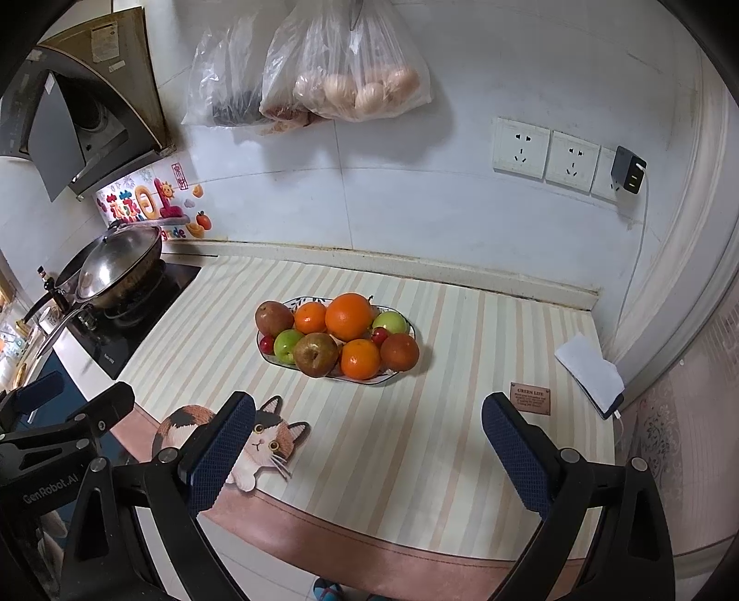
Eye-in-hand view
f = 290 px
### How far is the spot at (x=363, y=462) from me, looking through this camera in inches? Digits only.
13.8

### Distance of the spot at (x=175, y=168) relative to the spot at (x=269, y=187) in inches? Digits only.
12.5

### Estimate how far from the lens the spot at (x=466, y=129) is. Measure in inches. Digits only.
13.8

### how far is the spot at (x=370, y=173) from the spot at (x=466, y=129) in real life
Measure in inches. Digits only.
7.3

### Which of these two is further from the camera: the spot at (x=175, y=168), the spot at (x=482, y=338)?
spot at (x=175, y=168)

